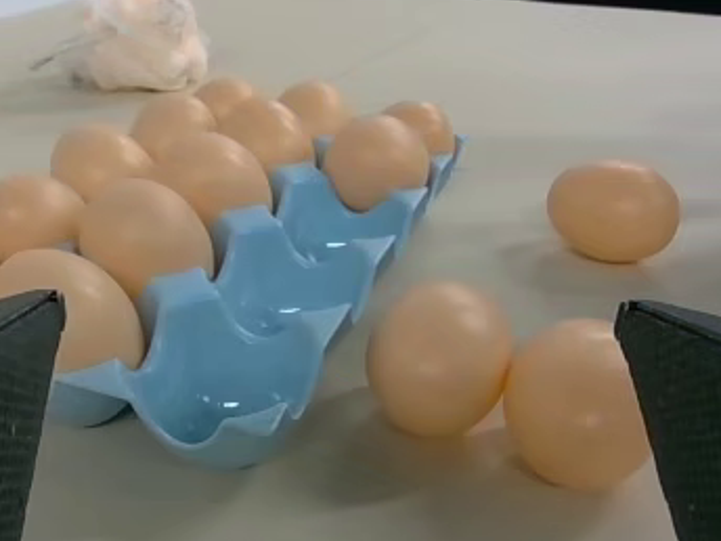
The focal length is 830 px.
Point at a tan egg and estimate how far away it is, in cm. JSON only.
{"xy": [571, 405], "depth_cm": 19.4}
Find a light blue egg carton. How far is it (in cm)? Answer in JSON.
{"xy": [223, 384], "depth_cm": 22.3}
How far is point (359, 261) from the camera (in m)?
0.262
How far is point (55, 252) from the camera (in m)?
0.230
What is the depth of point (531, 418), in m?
0.199
